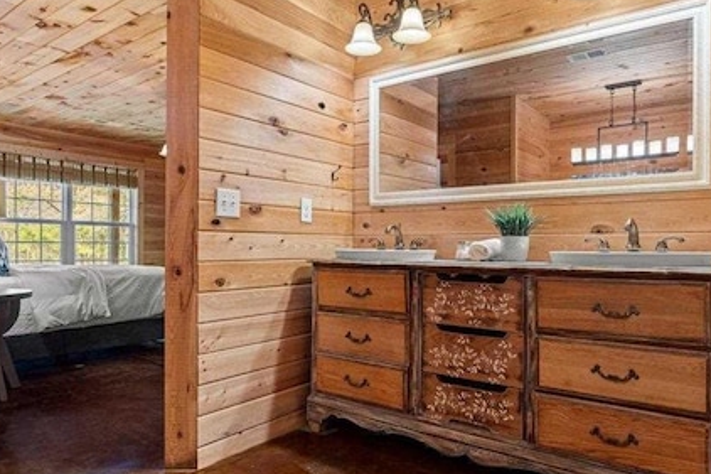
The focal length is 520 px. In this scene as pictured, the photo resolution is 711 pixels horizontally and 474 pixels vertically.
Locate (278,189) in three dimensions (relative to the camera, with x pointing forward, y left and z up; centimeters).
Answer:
(250, 36, 23)

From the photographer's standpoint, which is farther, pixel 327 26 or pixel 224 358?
pixel 327 26

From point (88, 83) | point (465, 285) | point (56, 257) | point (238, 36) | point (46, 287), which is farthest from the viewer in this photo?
point (56, 257)

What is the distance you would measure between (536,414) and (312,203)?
1.48m

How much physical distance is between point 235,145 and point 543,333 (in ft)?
4.84

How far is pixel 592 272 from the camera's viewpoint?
64.3 inches

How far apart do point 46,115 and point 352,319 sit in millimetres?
4892

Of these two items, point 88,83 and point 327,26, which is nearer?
point 327,26

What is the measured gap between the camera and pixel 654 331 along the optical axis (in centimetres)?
153

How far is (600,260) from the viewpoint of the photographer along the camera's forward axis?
1.74 metres

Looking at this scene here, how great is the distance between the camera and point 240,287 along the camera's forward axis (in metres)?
2.30

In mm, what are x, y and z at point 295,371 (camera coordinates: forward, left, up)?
(2595, 292, -671)

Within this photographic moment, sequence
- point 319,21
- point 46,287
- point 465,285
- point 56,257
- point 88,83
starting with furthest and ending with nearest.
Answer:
point 56,257
point 88,83
point 46,287
point 319,21
point 465,285

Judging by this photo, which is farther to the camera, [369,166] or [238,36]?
[369,166]

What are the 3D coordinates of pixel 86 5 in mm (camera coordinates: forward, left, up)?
(3149, 1574, 1359)

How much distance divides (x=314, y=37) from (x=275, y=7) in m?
0.28

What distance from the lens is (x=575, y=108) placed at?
2.17 metres

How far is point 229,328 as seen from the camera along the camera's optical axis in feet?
7.40

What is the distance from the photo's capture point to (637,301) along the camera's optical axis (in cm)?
156

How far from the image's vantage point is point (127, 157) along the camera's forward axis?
6.85 metres

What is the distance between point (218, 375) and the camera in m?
2.21

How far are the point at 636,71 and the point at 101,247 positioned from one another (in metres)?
6.48

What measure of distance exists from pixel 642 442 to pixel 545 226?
0.96 m
